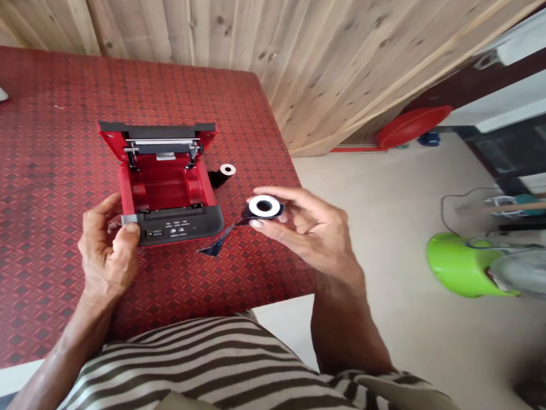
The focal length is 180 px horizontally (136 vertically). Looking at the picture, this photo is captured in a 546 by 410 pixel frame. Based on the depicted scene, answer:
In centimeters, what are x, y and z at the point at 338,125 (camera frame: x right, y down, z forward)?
(33.7, -59.3, 122.4)

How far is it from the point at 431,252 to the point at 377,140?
132.2 centimetres

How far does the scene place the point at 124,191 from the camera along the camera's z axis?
17.9 cm

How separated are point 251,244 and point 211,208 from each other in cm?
15.7

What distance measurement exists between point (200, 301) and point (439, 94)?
7.092 feet

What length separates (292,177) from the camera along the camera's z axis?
1.470 ft

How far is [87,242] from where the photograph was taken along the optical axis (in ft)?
0.460

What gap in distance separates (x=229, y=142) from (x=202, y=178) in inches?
7.72

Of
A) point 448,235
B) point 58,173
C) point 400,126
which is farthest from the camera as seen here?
point 448,235

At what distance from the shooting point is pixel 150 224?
0.580 feet

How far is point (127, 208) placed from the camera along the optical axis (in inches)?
6.98

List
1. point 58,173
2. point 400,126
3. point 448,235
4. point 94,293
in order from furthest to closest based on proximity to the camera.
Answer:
point 448,235
point 400,126
point 58,173
point 94,293

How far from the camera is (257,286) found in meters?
0.327

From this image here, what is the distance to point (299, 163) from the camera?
5.481 ft

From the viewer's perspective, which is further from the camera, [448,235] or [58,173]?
[448,235]

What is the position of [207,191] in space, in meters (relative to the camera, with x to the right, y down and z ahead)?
(-0.088, -0.025, 0.241)

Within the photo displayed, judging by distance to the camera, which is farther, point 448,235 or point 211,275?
point 448,235

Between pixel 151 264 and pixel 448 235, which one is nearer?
pixel 151 264

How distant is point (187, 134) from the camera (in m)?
0.173

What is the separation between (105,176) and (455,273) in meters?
2.822

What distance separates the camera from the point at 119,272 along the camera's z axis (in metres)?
0.146

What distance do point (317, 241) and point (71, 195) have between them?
1.185ft

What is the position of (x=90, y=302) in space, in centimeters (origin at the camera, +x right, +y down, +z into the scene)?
(-18.5, 13.8, 14.1)
